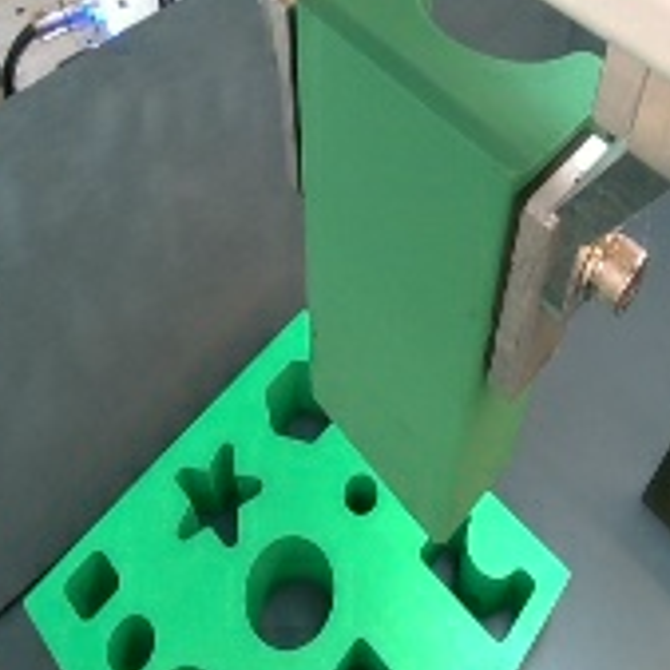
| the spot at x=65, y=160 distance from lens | 39.9 centimetres |
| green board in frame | YES |
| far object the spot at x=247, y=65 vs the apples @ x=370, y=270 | not in frame |
